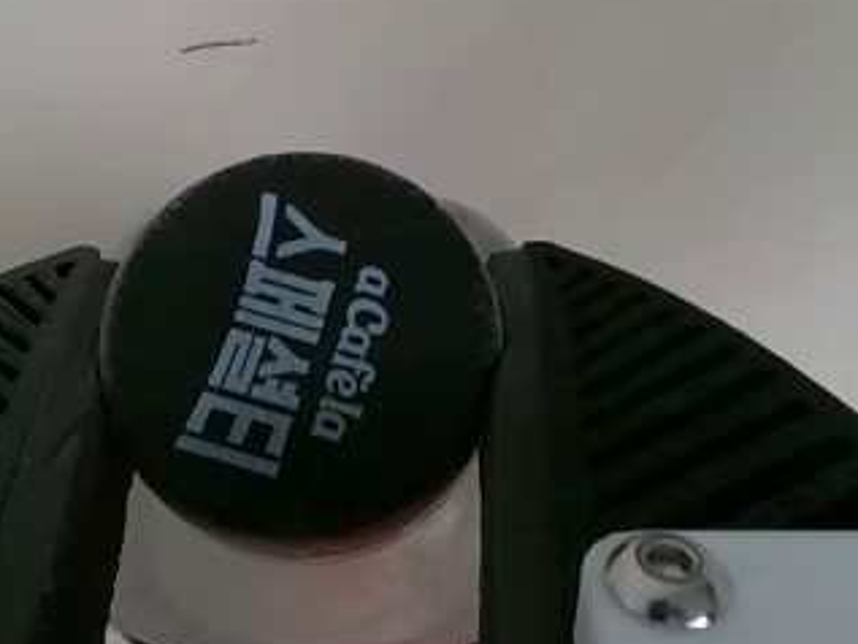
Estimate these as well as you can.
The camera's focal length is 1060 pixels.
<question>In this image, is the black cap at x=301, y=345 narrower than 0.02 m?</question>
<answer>no</answer>
